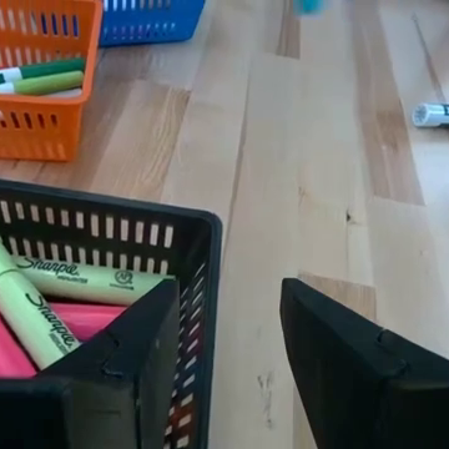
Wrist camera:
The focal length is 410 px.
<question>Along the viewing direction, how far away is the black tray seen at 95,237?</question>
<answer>0.191 m</answer>
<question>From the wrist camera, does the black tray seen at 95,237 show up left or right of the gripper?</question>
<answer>left</answer>
